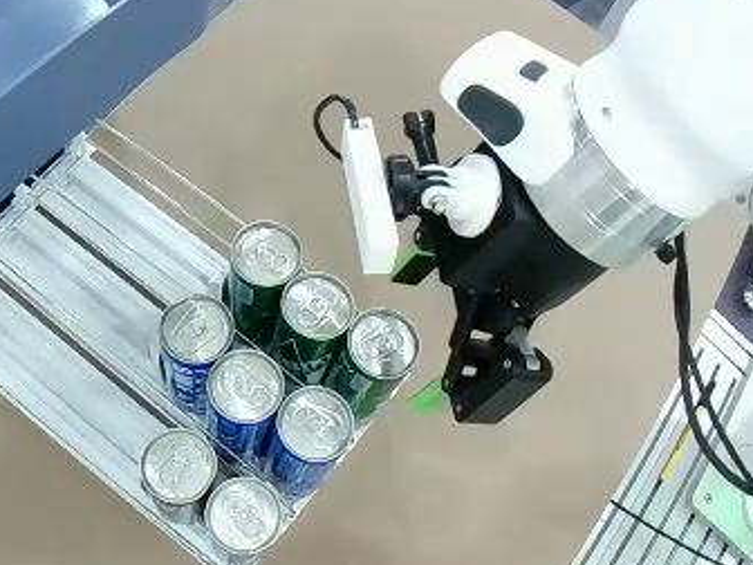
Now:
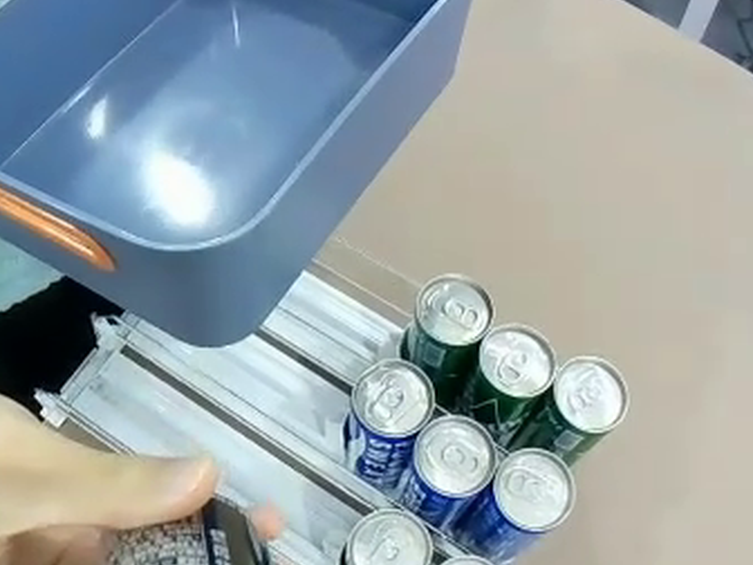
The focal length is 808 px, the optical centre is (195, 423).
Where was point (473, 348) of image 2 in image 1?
[278, 290]
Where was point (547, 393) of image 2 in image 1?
[342, 338]
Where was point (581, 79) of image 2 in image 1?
[459, 51]
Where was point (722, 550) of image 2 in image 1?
[529, 509]
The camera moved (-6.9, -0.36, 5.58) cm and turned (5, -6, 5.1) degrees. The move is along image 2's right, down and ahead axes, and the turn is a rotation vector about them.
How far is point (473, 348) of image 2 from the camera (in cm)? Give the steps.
In image 1: (278, 290)
Lens distortion: too large to triangulate
Depth by eye: about 50.3 cm
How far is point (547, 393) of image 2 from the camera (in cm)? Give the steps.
In image 1: (342, 338)
Lens distortion: too large to triangulate
Depth by eye: about 48.4 cm
